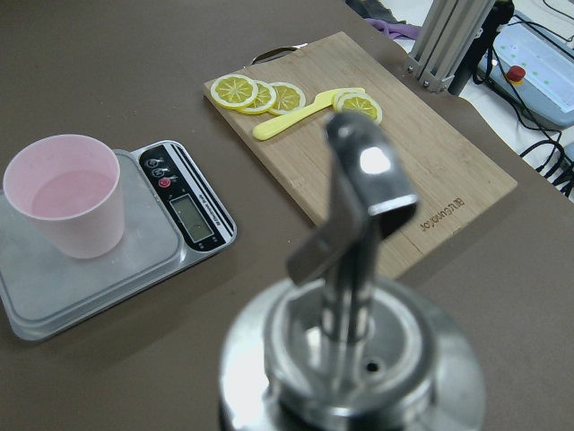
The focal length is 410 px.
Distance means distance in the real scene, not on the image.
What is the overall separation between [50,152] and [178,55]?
11.93 inches

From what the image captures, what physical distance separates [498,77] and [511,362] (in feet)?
1.82

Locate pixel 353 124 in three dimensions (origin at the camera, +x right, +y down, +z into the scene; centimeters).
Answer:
(1.9, -2.6, 11.9)

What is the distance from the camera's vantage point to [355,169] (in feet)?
0.36

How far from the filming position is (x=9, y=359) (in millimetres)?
338

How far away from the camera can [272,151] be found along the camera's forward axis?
18.53 inches

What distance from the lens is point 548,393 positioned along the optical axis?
1.253 feet

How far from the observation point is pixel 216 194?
1.479ft

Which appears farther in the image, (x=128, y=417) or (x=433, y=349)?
(x=128, y=417)

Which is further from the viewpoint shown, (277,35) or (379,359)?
(277,35)

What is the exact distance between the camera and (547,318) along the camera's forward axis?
424 millimetres

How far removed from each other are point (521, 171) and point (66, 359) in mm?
544

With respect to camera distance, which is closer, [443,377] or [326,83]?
[443,377]

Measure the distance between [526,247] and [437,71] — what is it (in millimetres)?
259

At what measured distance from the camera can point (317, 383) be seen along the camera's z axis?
0.14m

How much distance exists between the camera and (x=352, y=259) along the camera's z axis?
0.401 ft

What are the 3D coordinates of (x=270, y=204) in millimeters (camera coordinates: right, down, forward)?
(-19, -11, 453)

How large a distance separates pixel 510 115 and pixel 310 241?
74.7 centimetres

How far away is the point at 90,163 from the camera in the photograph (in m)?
0.33

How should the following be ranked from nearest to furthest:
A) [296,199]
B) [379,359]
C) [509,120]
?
[379,359] < [296,199] < [509,120]

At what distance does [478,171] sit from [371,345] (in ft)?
1.33

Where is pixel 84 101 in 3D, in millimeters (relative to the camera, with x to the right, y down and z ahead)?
(-243, -134, 495)

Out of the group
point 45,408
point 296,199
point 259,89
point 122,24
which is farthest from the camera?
point 122,24
